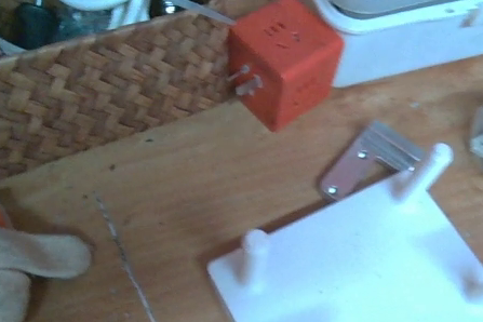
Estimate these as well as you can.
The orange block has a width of 77 millimeters.
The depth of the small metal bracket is 312 millimeters.
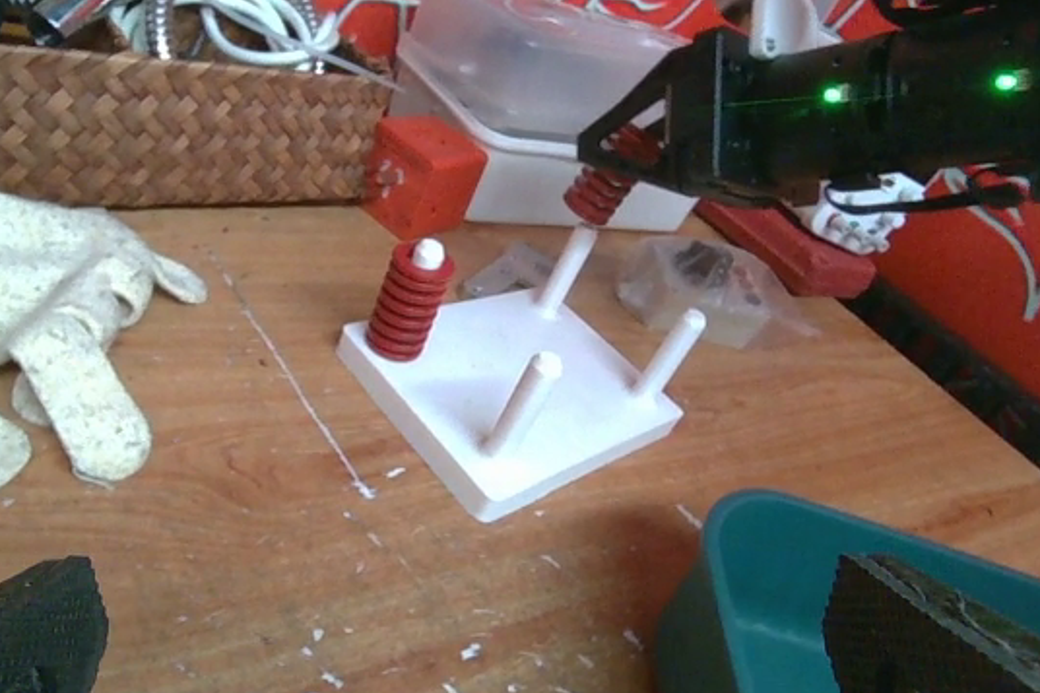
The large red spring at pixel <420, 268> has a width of 26 millimeters.
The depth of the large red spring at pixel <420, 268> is 344 millimeters.
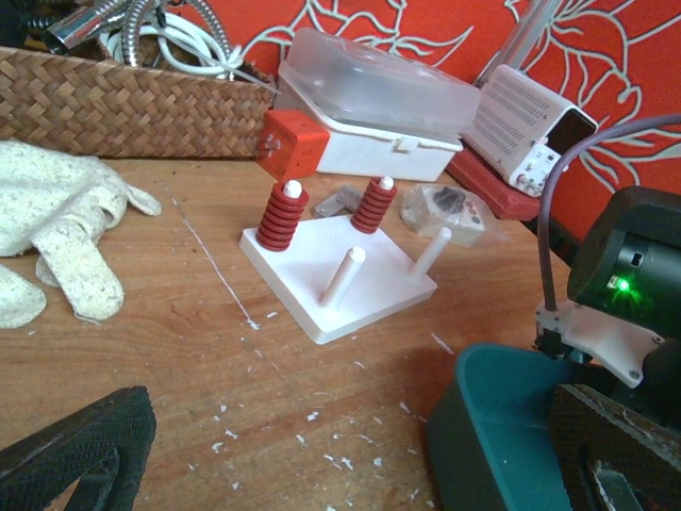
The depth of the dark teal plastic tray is 299 millimeters.
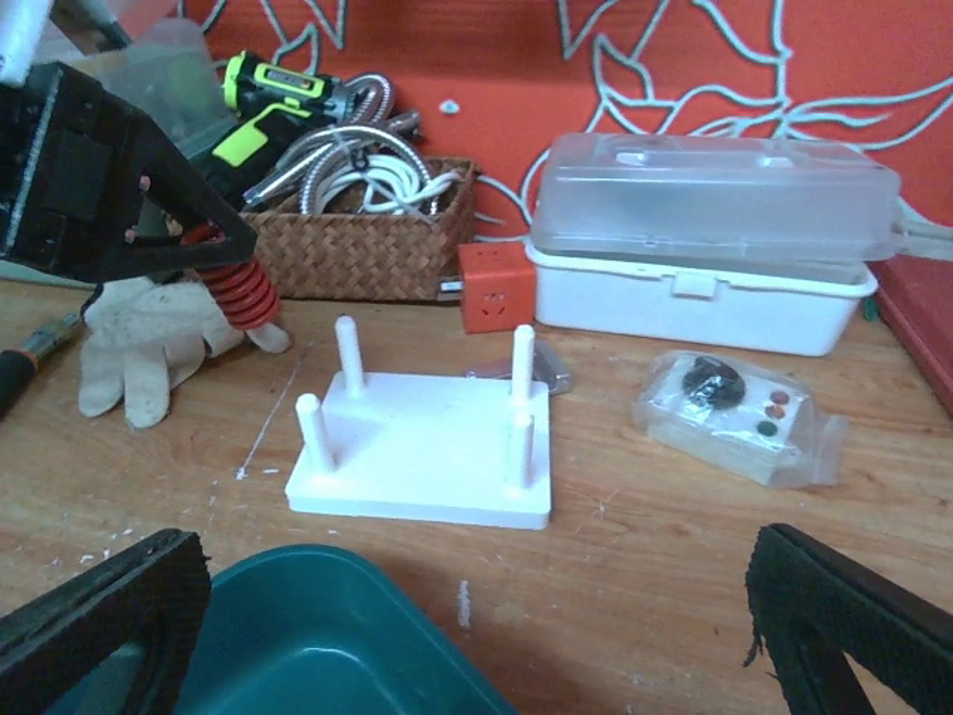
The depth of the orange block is 471 millimeters.
